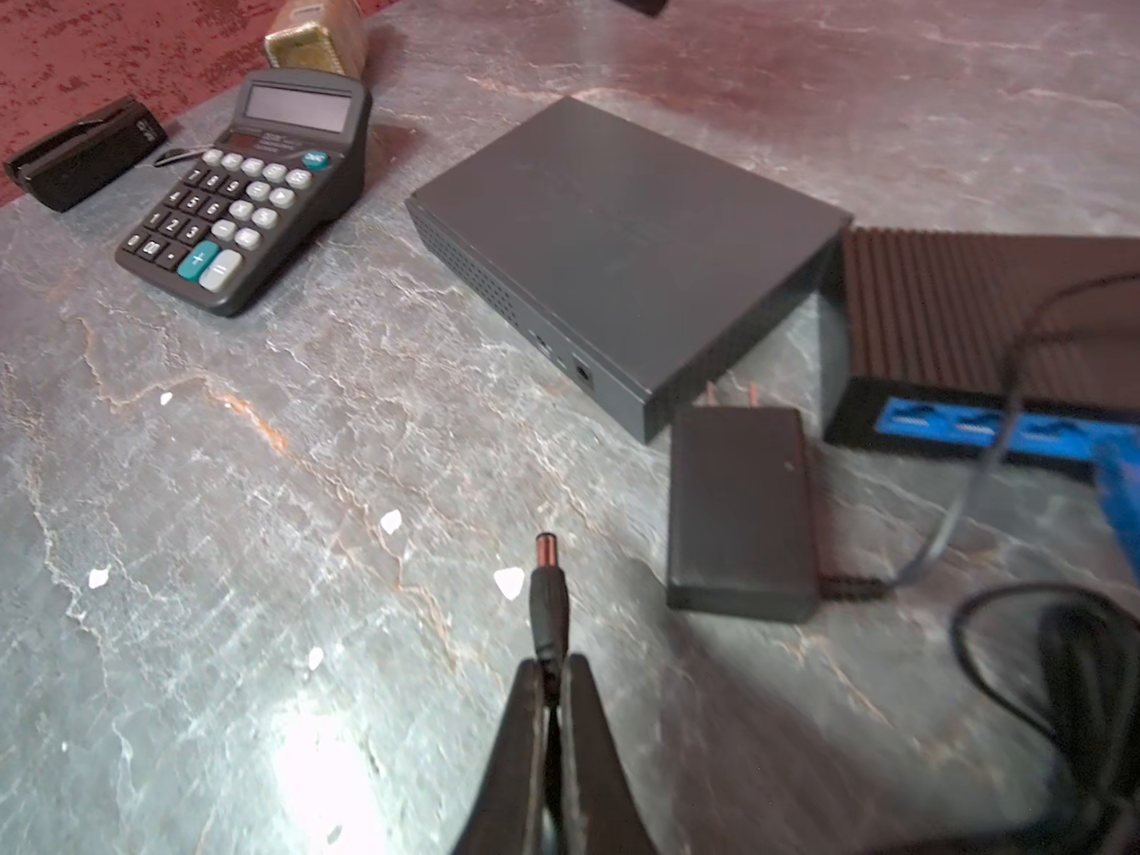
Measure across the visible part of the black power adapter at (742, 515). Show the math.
Physical span ≈ 3.4 cm
Edges: (668, 515), (813, 515)
Span in pixels = 813 − 668 = 145 px
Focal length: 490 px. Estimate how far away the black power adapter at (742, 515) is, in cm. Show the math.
Distance = focal length × physical span ÷ span in pixels = 490 × 3.4 ÷ 145 = 11.5 cm
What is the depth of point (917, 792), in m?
0.108
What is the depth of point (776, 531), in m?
0.116
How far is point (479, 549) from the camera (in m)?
0.159
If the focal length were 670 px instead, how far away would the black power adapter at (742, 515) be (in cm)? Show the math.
Distance = focal length × physical span ÷ span in pixels = 670 × 3.4 ÷ 145 = 15.7 cm
